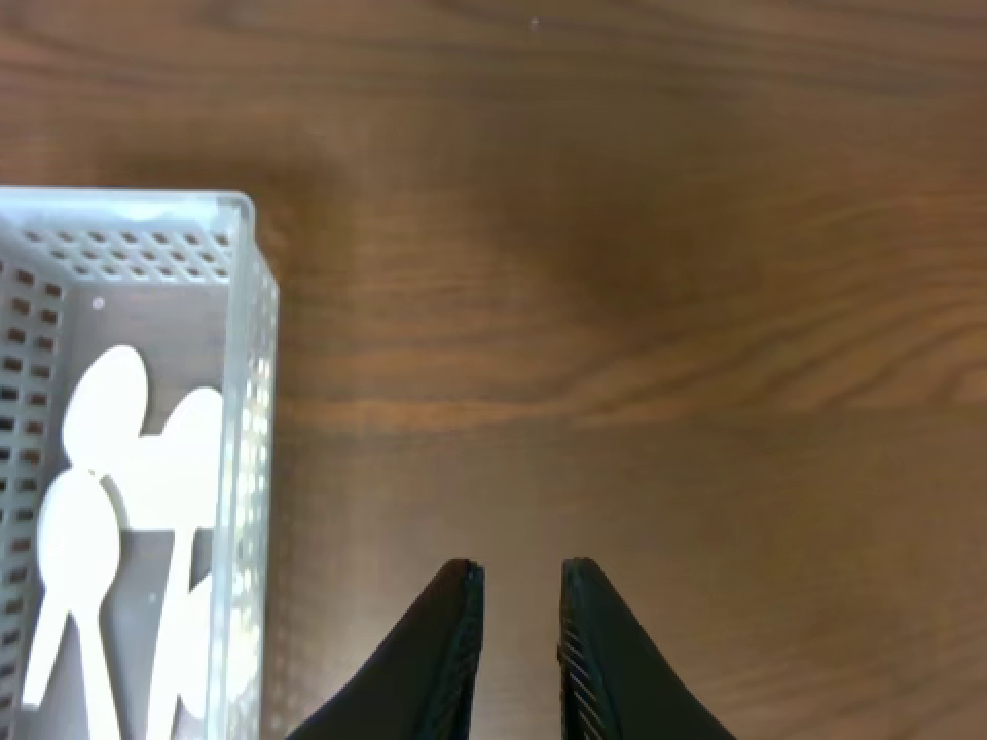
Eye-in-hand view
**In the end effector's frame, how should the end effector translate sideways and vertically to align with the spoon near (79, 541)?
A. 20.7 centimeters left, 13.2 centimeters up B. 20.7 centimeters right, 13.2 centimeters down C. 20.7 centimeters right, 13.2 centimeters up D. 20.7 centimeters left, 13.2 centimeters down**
D.

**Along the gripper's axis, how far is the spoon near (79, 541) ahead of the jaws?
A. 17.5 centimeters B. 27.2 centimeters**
A.

